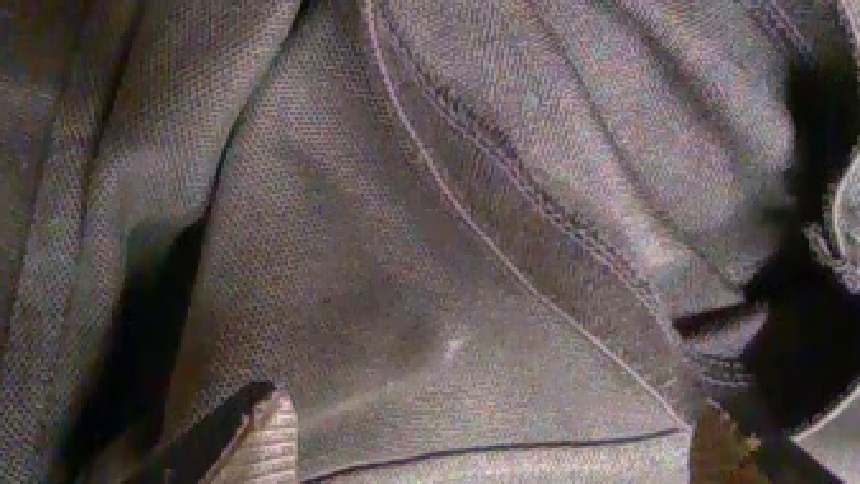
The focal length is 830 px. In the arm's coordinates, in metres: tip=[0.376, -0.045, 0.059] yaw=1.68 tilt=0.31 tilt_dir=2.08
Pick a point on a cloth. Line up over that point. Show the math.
Cloth: pixel (538, 187)
Going straight down, the gripper lands at: (396, 204)
Error right in the picture ~ 0.024 m
Error up in the picture ~ 0.005 m
Picture right, in the arm's axes = (cos(yaw), sin(yaw)) = (cos(1.68), sin(1.68)) = (-0.109, 0.994)
Picture up, in the arm's axes = (-sin(yaw), cos(yaw)) = (-0.994, -0.109)
Move = error right * picture right + error up * picture up = 0.024 * (-0.109, 0.994) + 0.005 * (-0.994, -0.109) = (-0.008, 0.023) m
Goal = tip + move = (0.376, -0.045) + (-0.008, 0.023) = (0.368, -0.022) m
Length of the move = sqrt((-0.008)**2 + 0.023**2) = 0.024 m
Lined up to begin with (within 0.02 m)? 0.024 >= 0.02, so no
